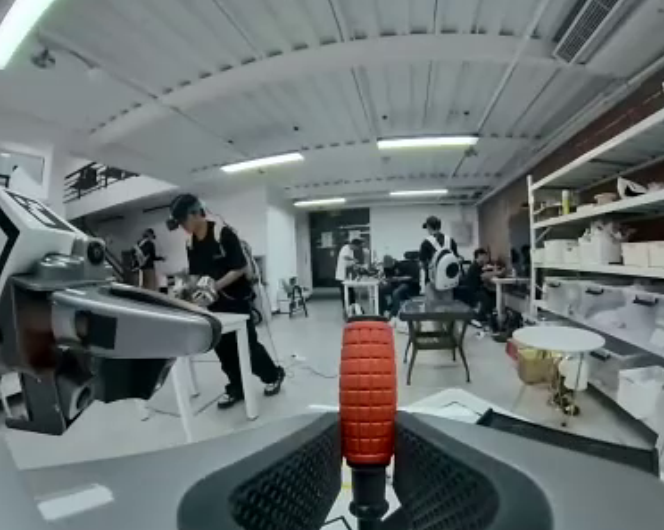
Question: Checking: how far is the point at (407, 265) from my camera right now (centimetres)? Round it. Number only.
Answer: 483

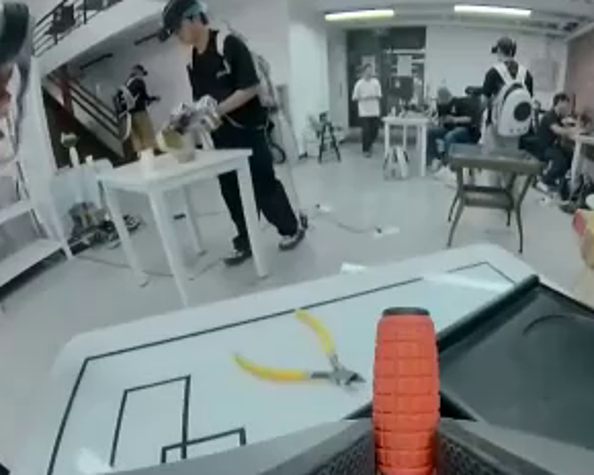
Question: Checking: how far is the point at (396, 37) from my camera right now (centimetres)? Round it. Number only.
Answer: 549

